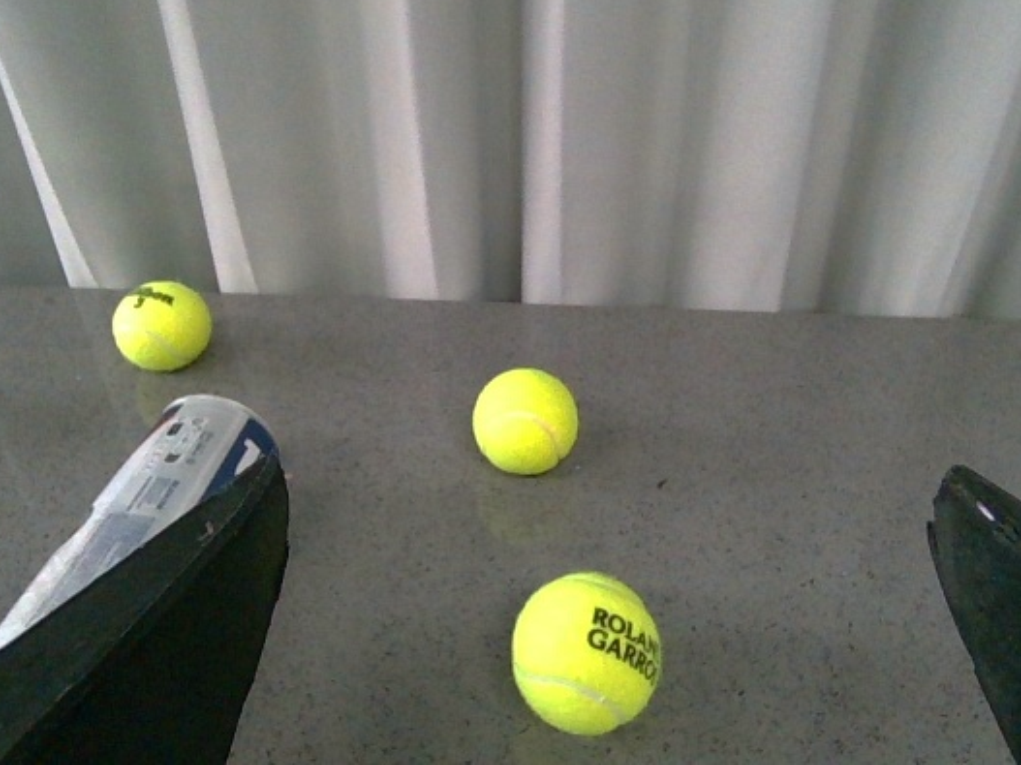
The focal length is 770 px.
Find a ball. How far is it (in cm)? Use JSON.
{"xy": [525, 421], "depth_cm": 47.1}
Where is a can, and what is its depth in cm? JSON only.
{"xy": [208, 440], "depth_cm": 38.3}
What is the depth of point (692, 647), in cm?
39.3
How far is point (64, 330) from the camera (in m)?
0.65
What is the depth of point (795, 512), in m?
0.48
